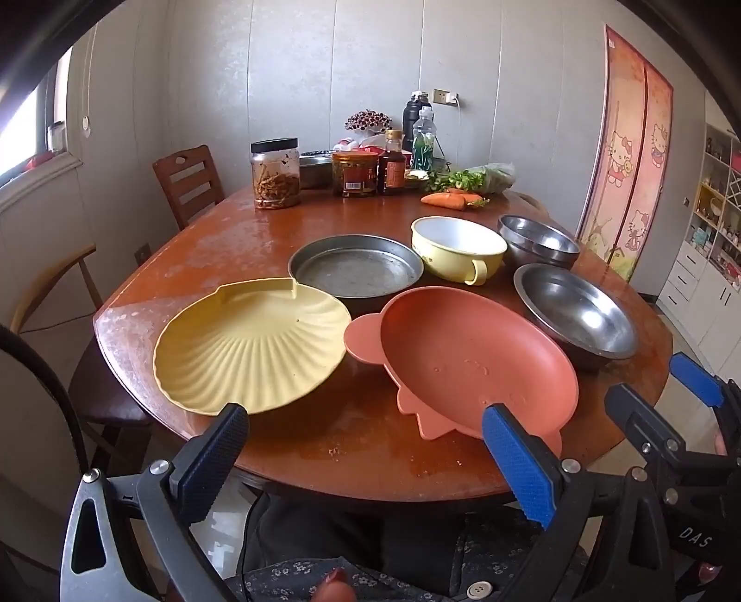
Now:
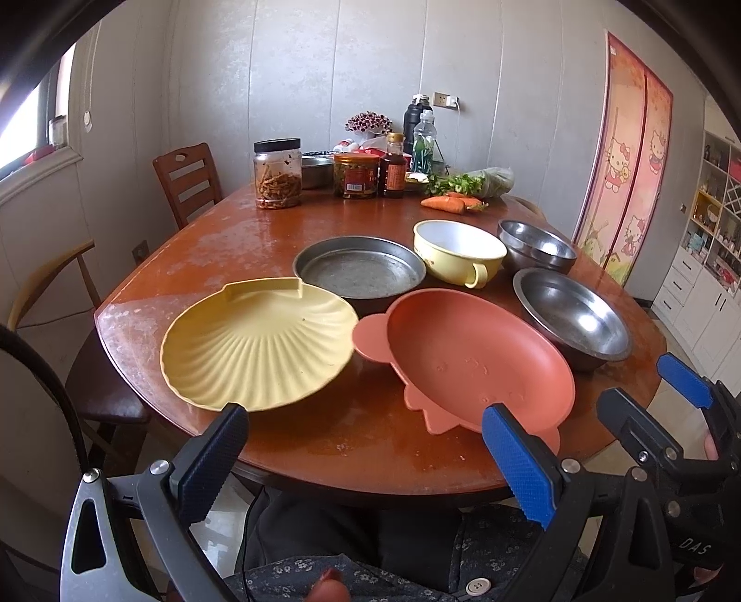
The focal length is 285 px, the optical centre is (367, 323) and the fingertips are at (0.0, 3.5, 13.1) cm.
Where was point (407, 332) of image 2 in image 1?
[402, 332]
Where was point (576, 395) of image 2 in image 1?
[580, 395]
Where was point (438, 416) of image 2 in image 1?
[432, 420]
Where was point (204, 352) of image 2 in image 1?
[197, 355]
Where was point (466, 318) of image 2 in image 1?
[465, 317]
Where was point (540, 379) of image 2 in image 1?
[543, 379]
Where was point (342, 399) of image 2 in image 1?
[337, 402]
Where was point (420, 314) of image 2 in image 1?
[416, 313]
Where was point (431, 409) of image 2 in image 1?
[425, 413]
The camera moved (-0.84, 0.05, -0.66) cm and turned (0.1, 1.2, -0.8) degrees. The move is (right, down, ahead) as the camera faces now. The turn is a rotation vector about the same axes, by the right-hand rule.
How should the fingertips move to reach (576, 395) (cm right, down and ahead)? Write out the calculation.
Match in image 1: (580, 395)
Lens distortion: too large to triangulate
Depth by eye ≈ 19.6 cm
Right of the camera ≈ 18.4 cm
Down from the camera ≈ 6.4 cm
From the fingertips = (right, down, depth) - fingertips = (18.4, 6.4, 19.6) - (0.0, 3.5, 13.1) = (18.4, 2.9, 6.5) cm
Is that point where the fingertips would close? no
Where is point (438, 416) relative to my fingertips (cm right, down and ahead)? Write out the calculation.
Match in image 1: (432, 420)
Lens distortion: small
Corrected for the turn = (432, 420) rotated by (-0.1, -1.2, 0.8) degrees = (424, 421)
Shift in x = 424 - 438 = -14 px
Pixels from centre = 424 - 367 = 57 px
Depth = (focal length · move right - pixels from centre · move ahead) / shift = (285 · (-0.84) - 57 · (-0.66)) / (-14) = (-239.4 - (-37.62)) / (-14) = -201.78 / (-14) = 14.4 cm
Right of the camera ≈ 3.8 cm
Down from the camera ≈ 5.0 cm
From the fingertips = (right, down, depth) - fingertips = (3.8, 5.0, 14.4) - (0.0, 3.5, 13.1) = (3.8, 1.5, 1.3) cm
Is that point where the fingertips would close? maybe
